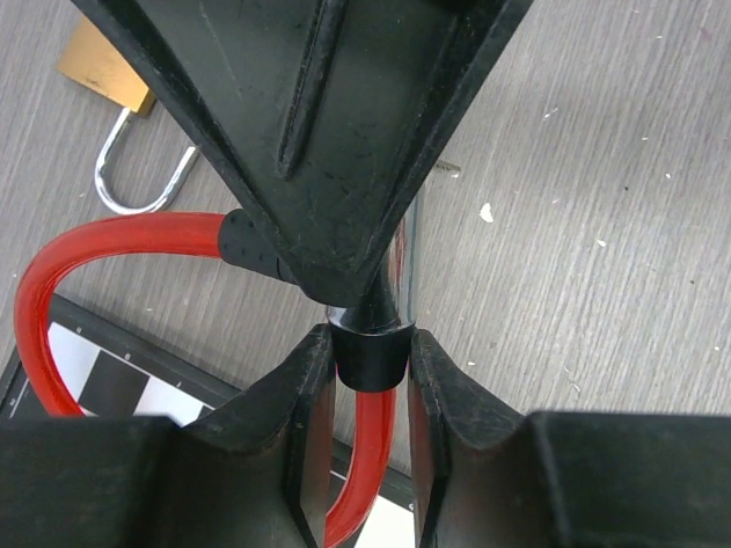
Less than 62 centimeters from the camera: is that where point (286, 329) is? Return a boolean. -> true
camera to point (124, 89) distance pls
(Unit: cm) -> about 30.6 centimeters
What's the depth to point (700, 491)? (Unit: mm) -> about 31 millimeters
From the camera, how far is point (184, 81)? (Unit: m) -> about 0.082 meters
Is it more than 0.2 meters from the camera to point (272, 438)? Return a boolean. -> false
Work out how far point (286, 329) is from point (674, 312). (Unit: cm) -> about 21.1 centimeters
